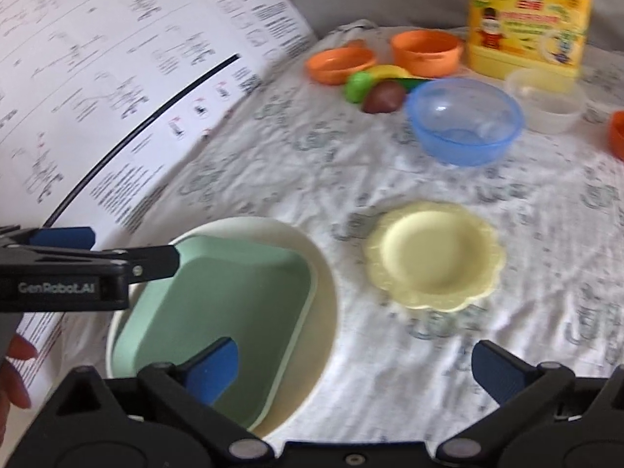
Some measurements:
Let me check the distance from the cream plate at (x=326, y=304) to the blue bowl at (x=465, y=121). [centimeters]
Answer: Just about 24.4 centimeters.
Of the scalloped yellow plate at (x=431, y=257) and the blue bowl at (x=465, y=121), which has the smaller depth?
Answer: The scalloped yellow plate, I think.
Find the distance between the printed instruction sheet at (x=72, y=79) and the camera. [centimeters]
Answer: Depth: 32.3 centimeters.
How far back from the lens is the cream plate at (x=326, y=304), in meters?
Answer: It's roughly 0.226 meters from the lens.
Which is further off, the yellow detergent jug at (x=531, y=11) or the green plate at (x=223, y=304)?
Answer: Probably the yellow detergent jug.
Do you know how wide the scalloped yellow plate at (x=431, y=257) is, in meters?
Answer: I'd estimate 0.103 meters.
